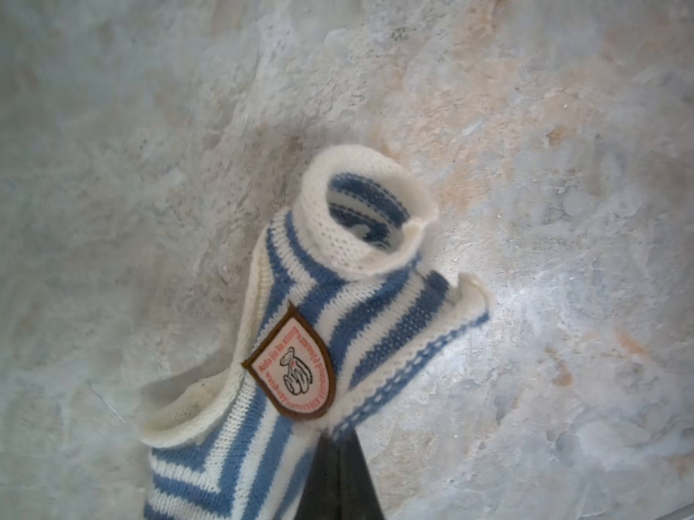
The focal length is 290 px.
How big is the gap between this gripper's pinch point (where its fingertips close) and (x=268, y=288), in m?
0.06

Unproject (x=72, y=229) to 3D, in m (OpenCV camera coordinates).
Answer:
(-0.119, -0.012, 0.123)

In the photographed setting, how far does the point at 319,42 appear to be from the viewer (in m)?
0.12

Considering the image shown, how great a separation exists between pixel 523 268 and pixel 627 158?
69mm

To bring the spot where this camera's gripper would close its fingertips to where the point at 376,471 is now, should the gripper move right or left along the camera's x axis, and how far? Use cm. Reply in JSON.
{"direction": "right", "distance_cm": 2.1}

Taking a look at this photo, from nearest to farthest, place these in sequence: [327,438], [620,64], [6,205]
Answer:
[327,438] → [6,205] → [620,64]

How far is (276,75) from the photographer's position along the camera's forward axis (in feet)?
0.41

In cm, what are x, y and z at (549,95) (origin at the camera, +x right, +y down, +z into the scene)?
(9.2, -7.0, 14.0)

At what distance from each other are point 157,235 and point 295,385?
88mm

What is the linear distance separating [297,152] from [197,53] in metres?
0.05

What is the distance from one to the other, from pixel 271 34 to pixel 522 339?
0.18 meters

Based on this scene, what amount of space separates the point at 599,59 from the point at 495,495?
227 millimetres

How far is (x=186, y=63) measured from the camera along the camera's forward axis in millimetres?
119

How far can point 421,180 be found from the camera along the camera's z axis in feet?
0.46

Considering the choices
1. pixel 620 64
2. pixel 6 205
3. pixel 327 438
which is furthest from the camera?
pixel 620 64

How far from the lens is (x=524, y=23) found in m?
0.13

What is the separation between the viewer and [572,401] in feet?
0.57

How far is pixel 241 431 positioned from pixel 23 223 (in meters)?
0.13

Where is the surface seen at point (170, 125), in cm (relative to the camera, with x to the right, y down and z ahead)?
(-7.3, -5.2, 12.1)

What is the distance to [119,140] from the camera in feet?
0.39

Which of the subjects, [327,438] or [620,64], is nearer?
[327,438]

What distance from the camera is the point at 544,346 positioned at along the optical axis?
0.16m

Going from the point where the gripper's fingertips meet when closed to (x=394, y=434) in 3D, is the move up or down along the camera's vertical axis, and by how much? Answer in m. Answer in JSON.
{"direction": "down", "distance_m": 0.037}

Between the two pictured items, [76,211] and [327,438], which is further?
[76,211]

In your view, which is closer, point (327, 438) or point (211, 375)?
point (327, 438)

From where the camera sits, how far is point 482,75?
0.13 metres

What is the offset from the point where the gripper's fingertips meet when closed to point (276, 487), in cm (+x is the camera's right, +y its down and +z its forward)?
(-3.0, 4.6, 4.2)
